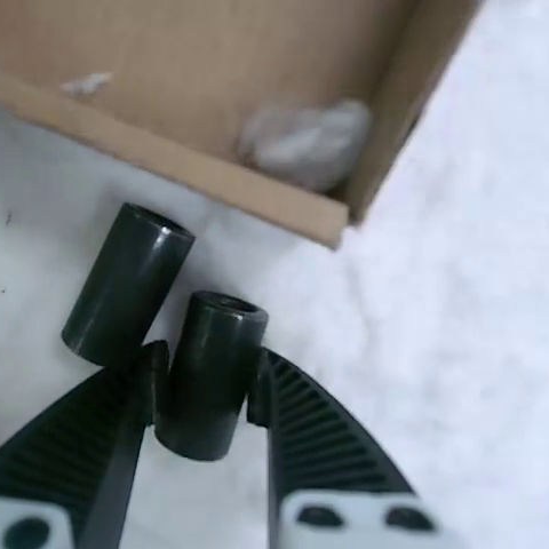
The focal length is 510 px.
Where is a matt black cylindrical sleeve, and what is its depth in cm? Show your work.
Location: (209, 398)
Edges: (170, 363), (248, 390)
Size in the image = sqrt((248 - 170)^2 + (390 - 363)^2) = 83 px
True size: about 1.9 cm
Depth = focal length * true size / size in the image = 510 * 1.9 / 83 = 11.7 cm
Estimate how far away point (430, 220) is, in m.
0.13
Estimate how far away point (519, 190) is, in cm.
12.7
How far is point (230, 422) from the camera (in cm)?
12.0
